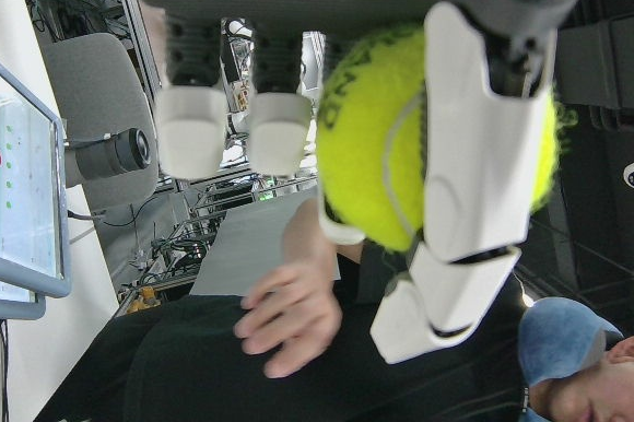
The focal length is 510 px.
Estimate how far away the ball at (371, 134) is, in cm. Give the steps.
True span ≈ 4.9 cm
Endpoints: (371, 34), (371, 238)
Span in pixels = 238 - 34 = 204 px
Depth = focal length * true span / span in pixels = 510 * 4.9 / 204 = 12.2 cm
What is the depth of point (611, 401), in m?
0.72
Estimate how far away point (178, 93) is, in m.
0.14
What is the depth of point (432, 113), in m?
0.09
